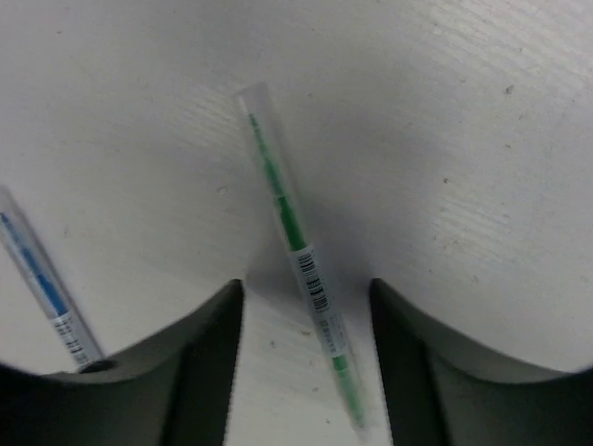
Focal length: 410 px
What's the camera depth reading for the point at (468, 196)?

about 130 mm

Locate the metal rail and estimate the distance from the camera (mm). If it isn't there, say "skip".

skip

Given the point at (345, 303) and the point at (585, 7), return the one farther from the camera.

the point at (345, 303)

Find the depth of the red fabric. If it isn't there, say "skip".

skip

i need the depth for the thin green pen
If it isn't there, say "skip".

about 149 mm

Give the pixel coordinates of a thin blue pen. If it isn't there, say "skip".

(37, 280)

